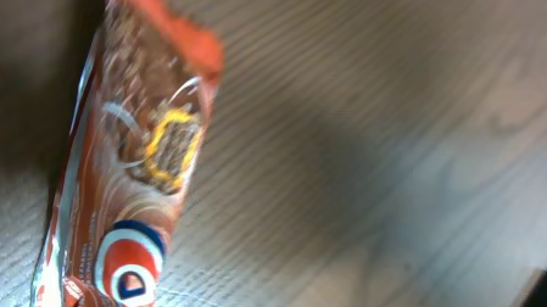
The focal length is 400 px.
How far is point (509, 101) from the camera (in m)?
0.291
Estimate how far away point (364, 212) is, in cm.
21.8
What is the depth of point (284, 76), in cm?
17.2
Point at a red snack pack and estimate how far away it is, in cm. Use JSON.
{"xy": [150, 78], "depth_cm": 11.5}
